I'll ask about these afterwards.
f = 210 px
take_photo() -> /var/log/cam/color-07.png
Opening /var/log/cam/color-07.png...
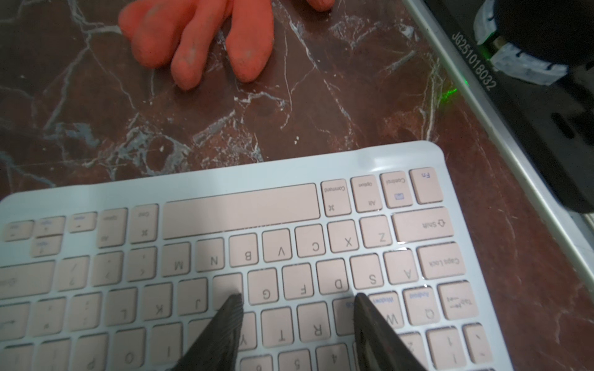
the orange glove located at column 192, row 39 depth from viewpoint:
5 inches
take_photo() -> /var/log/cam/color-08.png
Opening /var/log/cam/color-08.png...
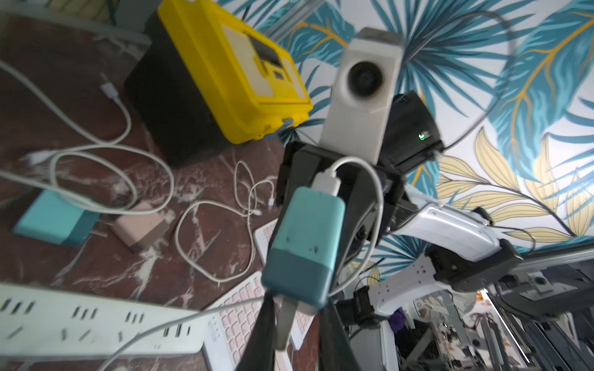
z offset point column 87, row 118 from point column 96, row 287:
2 inches
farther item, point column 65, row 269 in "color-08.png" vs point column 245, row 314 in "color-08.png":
Point column 245, row 314 in "color-08.png"
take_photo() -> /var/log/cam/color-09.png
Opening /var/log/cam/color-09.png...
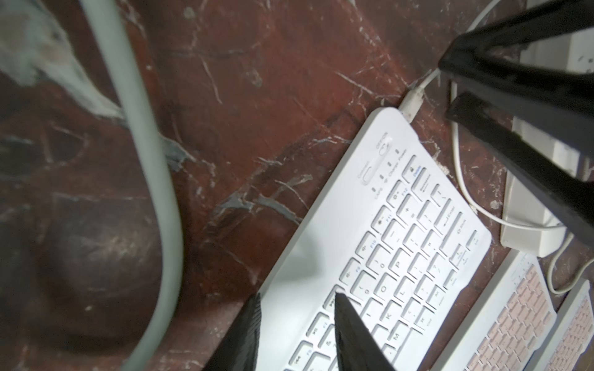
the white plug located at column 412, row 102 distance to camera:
5 inches
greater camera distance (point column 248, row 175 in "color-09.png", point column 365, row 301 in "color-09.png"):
Point column 365, row 301 in "color-09.png"
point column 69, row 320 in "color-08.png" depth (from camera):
7 inches
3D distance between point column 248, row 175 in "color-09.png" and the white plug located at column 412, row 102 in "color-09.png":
4 inches
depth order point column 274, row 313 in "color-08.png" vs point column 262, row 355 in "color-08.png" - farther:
Point column 274, row 313 in "color-08.png"
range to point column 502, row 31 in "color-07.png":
5 inches
